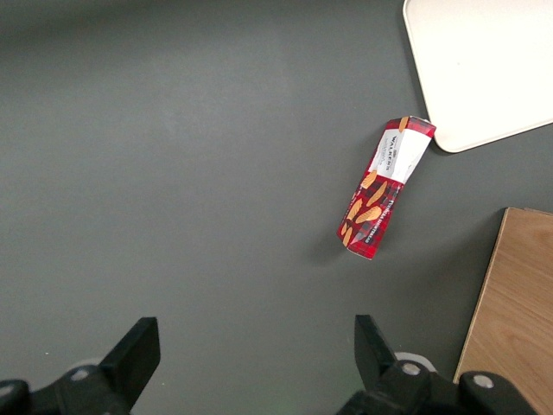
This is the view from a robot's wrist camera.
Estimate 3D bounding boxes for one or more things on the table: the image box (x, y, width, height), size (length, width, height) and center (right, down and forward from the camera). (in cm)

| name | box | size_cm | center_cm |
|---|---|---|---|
| red snack packet | [337, 117, 98, 142] | [20.4, 5.2, 10.9] | [15.8, -3.3, 51.7] |

